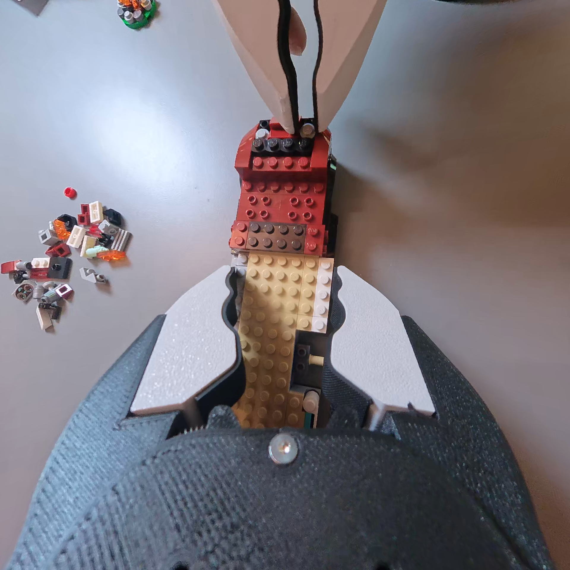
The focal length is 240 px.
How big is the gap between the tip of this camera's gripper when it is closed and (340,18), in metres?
0.106

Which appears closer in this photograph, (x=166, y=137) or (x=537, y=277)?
(x=537, y=277)

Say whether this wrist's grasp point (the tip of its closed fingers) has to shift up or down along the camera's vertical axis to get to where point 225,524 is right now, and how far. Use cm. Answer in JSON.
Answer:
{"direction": "down", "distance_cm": 4.9}

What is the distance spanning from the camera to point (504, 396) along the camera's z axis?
12.3 cm

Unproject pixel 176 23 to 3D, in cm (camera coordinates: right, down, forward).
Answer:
(-8.9, -21.5, 19.7)

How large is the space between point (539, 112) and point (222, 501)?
228 mm

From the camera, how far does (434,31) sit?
0.154 meters

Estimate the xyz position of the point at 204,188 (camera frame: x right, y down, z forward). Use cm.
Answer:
(-5.8, -7.0, 17.2)

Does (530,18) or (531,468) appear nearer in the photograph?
(531,468)

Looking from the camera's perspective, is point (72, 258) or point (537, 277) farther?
point (72, 258)

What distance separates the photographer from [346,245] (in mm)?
148

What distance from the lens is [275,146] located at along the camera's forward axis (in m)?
0.121

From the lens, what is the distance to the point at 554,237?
12.7 centimetres

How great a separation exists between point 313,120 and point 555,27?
0.521ft

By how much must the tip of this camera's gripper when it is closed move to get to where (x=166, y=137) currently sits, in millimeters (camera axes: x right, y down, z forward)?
(-90, -105, 40)

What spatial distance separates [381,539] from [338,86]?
0.459 ft

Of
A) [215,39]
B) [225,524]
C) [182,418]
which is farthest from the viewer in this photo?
[215,39]

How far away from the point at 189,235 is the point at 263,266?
0.070 meters

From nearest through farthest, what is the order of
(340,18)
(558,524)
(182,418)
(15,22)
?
(182,418) < (340,18) < (558,524) < (15,22)

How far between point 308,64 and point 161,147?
0.123 m

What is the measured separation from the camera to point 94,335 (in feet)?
0.568

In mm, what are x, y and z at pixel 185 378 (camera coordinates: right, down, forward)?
(-28, 27, 68)

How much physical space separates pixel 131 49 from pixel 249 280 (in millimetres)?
235

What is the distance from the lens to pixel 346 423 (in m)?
0.058

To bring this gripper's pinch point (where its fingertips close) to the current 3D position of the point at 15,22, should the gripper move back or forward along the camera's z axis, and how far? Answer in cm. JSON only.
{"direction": "forward", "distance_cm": 9.1}

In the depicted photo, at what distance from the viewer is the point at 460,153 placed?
14.2 centimetres

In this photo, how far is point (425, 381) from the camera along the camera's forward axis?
6.8 centimetres
